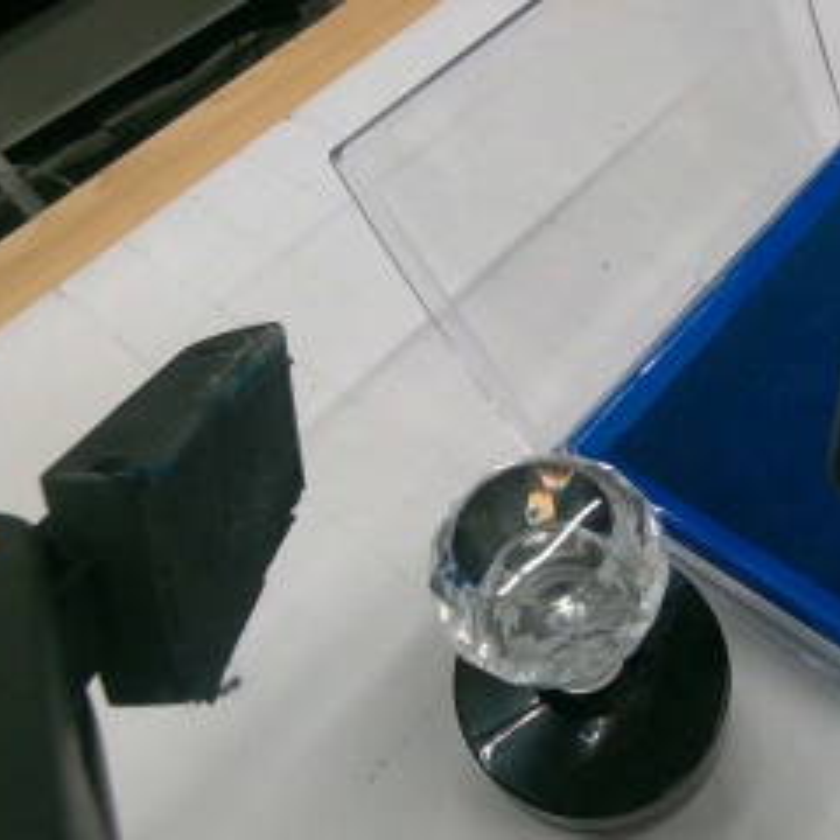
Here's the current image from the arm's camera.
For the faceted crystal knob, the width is 33 mm.
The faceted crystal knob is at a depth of 105 mm.
